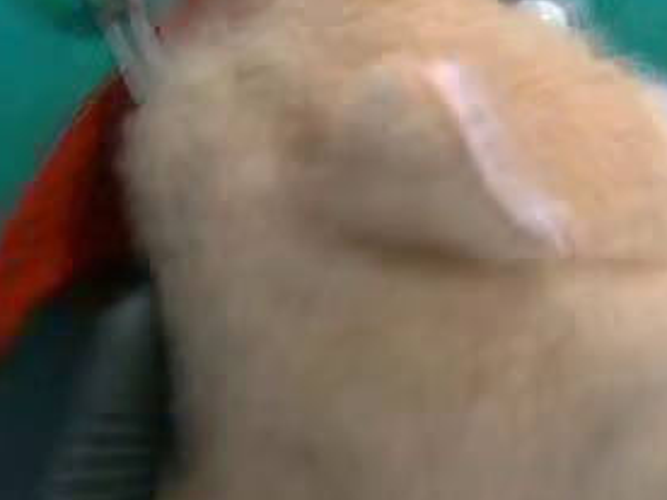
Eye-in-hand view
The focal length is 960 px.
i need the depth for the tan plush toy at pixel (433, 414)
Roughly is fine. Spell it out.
Three inches
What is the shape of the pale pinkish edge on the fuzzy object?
A narrow, slightly curved strip.
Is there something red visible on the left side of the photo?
Yes, something red is visible on the left side.
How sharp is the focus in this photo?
Very blurry and soft.
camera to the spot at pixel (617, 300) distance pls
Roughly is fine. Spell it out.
Three inches
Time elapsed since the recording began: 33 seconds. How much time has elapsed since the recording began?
33 seconds have elapsed since the recording began.
